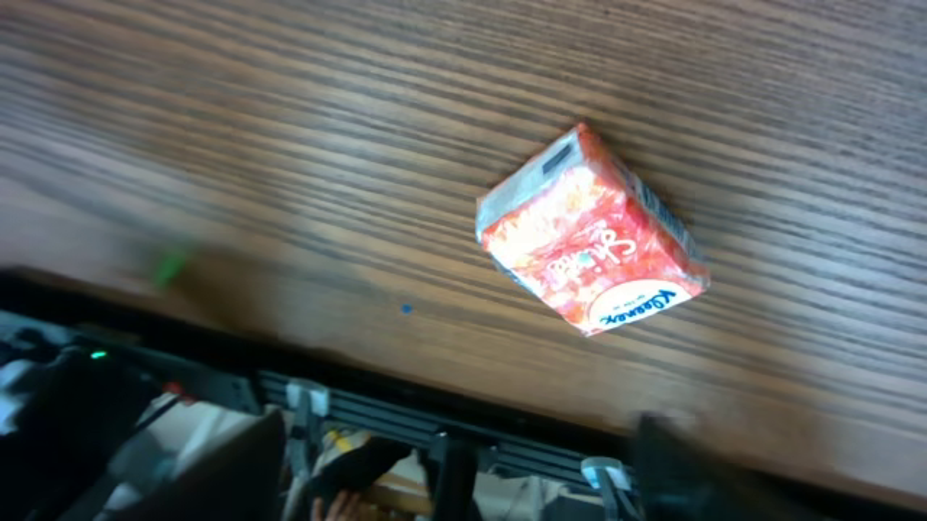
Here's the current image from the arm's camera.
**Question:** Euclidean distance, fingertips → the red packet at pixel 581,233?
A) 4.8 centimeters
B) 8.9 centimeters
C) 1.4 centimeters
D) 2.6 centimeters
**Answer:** B

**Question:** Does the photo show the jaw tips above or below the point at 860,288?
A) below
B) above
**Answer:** A

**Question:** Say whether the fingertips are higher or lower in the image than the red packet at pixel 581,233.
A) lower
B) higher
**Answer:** A

